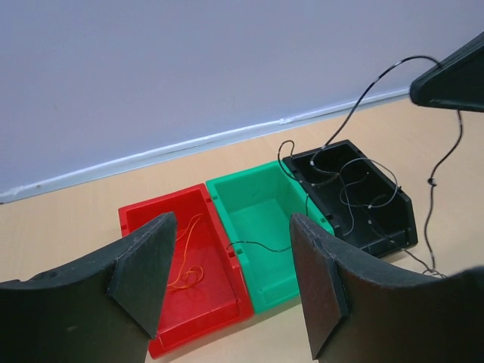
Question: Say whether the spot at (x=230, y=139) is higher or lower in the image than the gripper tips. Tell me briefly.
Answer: In the image, the spot at (x=230, y=139) appears higher than the gripper tips.

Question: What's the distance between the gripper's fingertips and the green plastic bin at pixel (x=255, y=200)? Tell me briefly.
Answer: About 32.6 centimetres straight-line.

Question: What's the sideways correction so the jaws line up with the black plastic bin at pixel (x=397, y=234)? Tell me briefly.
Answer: Roughly 20.9 centimetres to the right.

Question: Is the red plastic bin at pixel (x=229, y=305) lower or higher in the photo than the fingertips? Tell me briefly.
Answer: In the photo, the red plastic bin at pixel (x=229, y=305) appears lower than the fingertips.

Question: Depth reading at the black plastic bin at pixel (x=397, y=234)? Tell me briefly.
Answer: Close to 38.9 centimetres.

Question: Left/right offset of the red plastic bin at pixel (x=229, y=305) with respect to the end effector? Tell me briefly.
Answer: Just about 1.0 centimetres to the left.

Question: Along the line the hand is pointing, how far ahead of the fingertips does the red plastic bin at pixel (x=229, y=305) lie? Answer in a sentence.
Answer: It's 2.1 centimetres.

